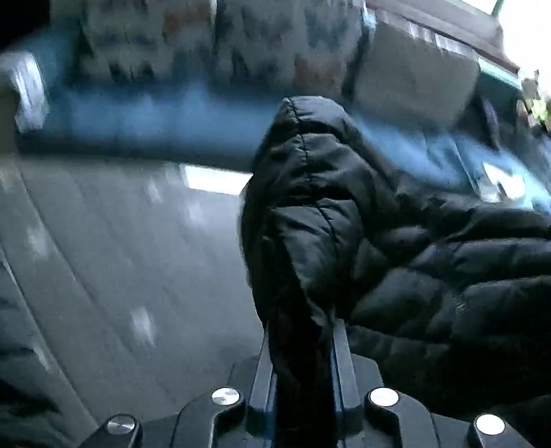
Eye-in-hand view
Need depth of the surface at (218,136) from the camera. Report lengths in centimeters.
Around 108.4 cm
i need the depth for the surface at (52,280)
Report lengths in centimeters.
Around 28.0 cm
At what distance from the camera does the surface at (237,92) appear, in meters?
Around 1.317 m
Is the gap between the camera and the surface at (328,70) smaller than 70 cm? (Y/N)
N
